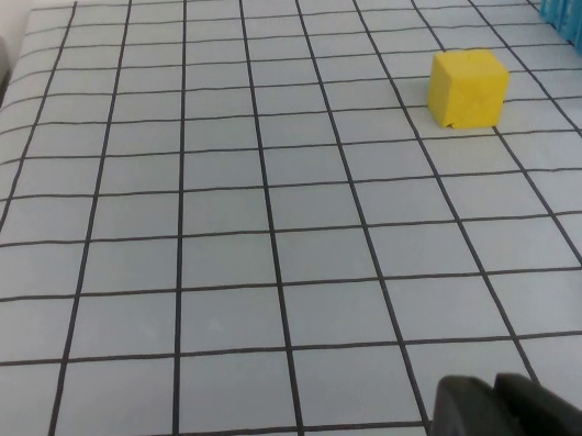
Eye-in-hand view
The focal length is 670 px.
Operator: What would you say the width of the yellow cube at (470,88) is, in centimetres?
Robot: 5.1 centimetres
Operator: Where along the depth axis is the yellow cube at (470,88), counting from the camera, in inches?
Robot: 17.1 inches
